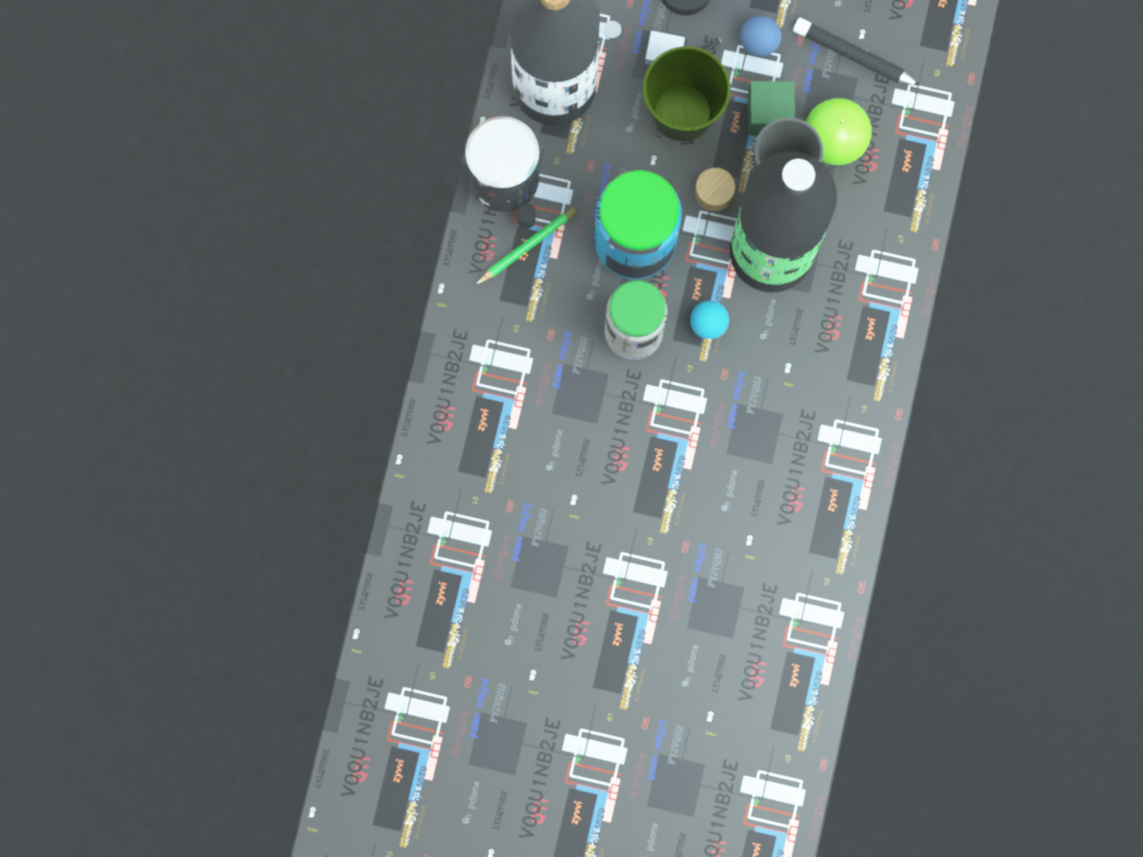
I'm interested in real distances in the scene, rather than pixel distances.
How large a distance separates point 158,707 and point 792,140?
51.26 inches

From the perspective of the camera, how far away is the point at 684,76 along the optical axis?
2.83 metres

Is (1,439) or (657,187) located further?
(1,439)

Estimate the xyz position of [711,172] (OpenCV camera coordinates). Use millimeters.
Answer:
(146, -266, 2815)

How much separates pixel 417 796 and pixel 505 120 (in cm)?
68.8

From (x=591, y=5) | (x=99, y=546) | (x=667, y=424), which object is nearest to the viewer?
(x=591, y=5)

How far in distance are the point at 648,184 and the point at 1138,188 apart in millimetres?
1250

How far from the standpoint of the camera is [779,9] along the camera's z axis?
287.0cm

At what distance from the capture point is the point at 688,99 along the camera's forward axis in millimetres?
2849

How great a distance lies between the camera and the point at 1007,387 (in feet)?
12.07

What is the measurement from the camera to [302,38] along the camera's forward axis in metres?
3.75

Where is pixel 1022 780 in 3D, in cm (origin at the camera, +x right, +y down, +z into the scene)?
(59.8, 46.7, 359.0)

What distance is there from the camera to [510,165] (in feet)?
8.94

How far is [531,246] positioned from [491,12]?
3.349 feet

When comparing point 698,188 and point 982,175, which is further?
point 982,175

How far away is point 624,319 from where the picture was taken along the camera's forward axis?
2687 mm

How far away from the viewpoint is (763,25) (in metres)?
2.82
